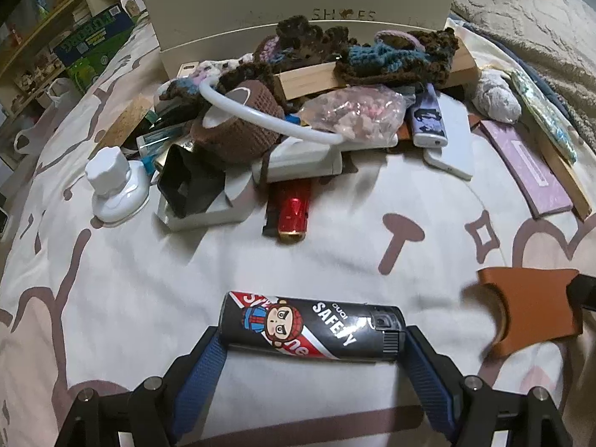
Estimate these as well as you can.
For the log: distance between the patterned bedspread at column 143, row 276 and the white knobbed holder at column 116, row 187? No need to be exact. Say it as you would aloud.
Sixty-two millimetres.
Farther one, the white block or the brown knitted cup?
The white block.
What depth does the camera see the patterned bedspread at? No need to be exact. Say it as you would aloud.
One hundred twenty-two millimetres.
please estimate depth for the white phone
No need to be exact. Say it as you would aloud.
One hundred forty-four millimetres.
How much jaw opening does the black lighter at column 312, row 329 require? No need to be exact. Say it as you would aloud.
Twenty-five millimetres.
